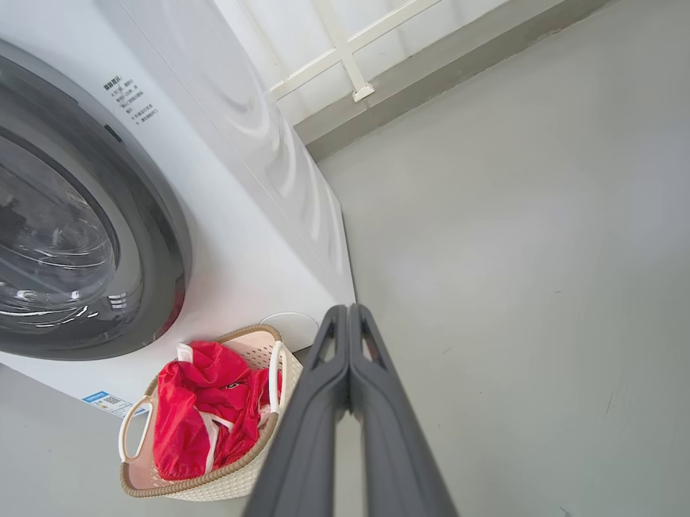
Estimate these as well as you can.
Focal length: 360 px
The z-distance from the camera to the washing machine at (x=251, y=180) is 46.1 cm.
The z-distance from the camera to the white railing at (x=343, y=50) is 109.0 cm.
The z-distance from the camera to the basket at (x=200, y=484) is 41.3 cm.
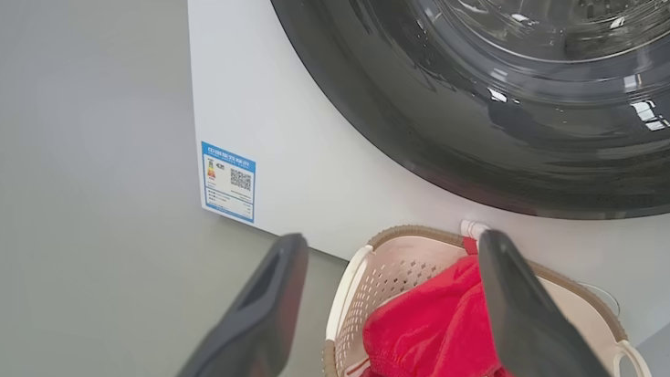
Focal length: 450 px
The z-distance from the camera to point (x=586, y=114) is 34.1 cm.
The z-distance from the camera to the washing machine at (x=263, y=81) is 44.4 cm.
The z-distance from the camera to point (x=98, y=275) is 55.1 cm.
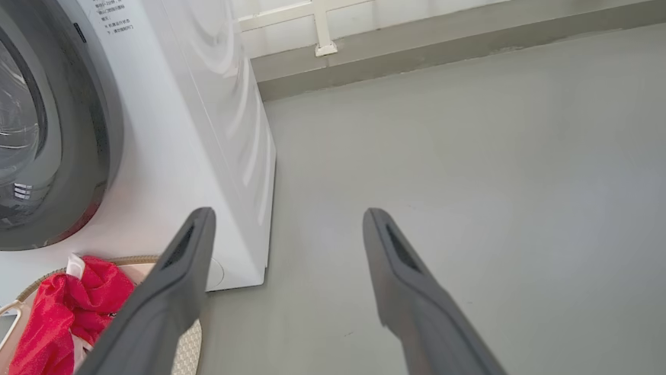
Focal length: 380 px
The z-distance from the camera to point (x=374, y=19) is 131.7 cm.
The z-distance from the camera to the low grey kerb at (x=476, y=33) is 115.4 cm.
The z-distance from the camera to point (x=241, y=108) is 66.1 cm.
